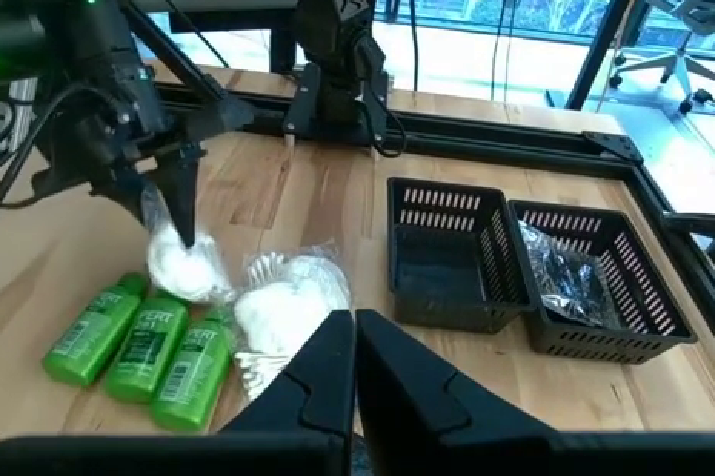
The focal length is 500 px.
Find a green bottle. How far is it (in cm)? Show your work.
Location: (76, 361)
Edge pixels: (82, 314), (118, 345)
Size in pixels = √((118 - 82)² + (345 - 314)²) = 48 px
Actual size ≈ 3.6 cm
Depth = focal length · actual size / size in pixels = 500 · 3.6 / 48 = 37.5 cm
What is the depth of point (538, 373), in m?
0.391
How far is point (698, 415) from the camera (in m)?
0.372
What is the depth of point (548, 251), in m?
0.444
